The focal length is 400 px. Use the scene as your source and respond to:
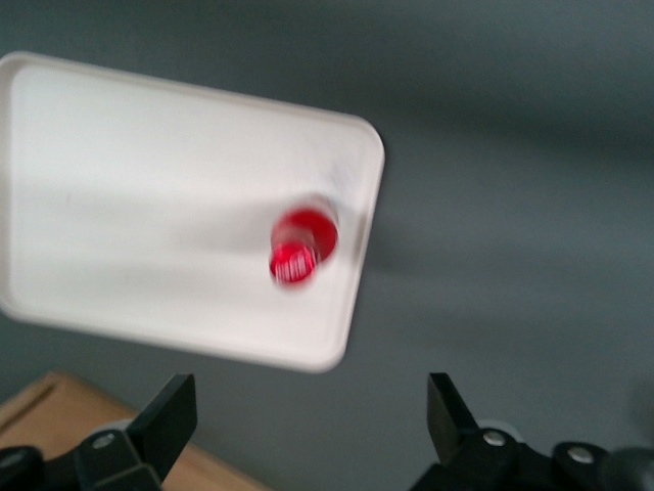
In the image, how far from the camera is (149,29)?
1.209ft

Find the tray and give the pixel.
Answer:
[154,205]

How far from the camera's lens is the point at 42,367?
449 mm

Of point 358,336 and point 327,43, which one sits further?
point 358,336

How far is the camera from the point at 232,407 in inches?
18.10

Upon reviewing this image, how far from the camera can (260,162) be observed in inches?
15.62

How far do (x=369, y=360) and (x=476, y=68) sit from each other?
12.76 inches

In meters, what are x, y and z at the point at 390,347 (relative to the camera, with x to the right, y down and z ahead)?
(0.066, 0.114, 0.442)

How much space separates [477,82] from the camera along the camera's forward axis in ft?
1.248

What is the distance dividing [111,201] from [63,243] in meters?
0.073

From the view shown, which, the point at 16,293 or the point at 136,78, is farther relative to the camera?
the point at 16,293

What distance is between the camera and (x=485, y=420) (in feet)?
1.521

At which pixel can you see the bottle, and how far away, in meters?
(304, 244), 0.237 meters

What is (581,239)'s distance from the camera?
415 millimetres

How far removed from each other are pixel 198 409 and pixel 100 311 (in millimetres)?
158

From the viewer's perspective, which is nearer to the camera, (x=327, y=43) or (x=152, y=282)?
(x=327, y=43)

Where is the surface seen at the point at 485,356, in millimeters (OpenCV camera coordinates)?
(175, 126, 445)

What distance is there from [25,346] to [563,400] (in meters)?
0.624

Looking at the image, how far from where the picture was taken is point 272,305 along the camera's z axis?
1.411 ft
